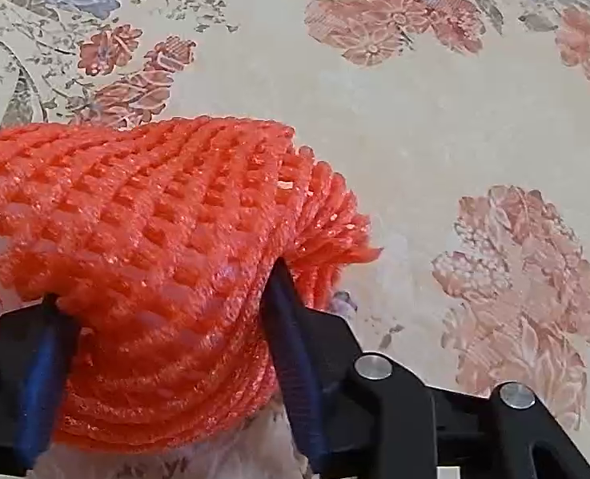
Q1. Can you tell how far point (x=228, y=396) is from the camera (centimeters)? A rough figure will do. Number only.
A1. 12

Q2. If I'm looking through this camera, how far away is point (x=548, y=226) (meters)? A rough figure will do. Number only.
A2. 0.21

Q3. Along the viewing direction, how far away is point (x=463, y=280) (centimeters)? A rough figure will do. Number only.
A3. 19

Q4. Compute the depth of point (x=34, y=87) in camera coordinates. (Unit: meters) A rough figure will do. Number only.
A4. 0.19

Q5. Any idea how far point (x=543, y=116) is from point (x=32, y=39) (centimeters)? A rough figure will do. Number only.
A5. 28

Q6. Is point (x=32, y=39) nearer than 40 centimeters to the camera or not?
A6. yes

